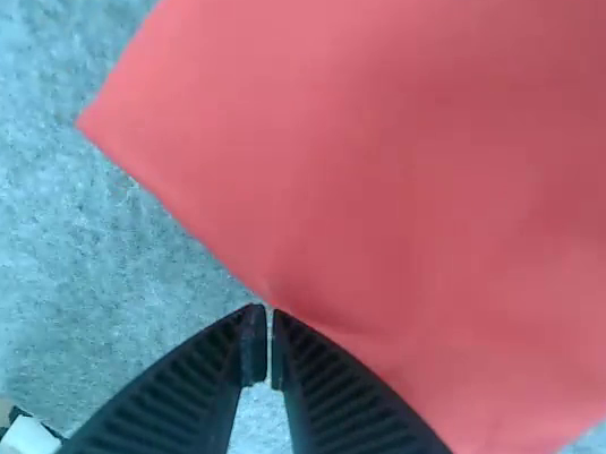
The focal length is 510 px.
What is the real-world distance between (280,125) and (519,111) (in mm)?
73

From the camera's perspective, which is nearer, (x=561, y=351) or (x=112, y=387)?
(x=561, y=351)

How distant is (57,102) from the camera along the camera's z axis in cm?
16.8

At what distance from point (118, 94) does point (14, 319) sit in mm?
112

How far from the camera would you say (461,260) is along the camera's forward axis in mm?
176

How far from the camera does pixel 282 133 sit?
0.17 meters

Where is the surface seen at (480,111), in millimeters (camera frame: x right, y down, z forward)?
(54, -35, 159)

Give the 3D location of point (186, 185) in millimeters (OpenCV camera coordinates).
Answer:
(-41, -15, 179)

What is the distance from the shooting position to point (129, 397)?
94 mm

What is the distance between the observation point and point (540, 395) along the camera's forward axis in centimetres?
19.0

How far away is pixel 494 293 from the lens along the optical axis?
0.584ft

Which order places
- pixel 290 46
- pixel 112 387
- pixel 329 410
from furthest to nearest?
pixel 112 387
pixel 290 46
pixel 329 410

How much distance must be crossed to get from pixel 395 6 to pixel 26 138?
0.422 ft

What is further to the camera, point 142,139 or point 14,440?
point 14,440

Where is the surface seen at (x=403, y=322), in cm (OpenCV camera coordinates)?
(3.5, 3.3, 18.0)

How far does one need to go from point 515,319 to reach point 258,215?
96mm

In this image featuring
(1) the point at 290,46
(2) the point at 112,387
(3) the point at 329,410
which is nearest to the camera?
(3) the point at 329,410

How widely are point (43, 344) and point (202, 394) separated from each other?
15.2 centimetres

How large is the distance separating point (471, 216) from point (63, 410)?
20.0 cm

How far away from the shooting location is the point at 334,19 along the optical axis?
0.500ft

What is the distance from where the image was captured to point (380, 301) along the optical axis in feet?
0.59

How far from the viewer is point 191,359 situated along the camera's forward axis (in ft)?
0.36

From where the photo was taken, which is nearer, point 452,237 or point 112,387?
point 452,237
